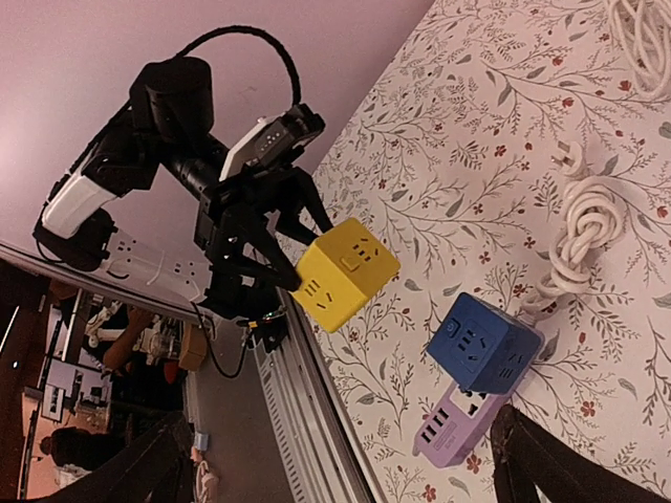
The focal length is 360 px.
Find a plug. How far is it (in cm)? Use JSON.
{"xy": [346, 266], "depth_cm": 25.5}
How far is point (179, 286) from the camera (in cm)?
56.8
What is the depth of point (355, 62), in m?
0.702
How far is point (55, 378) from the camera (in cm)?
273.1
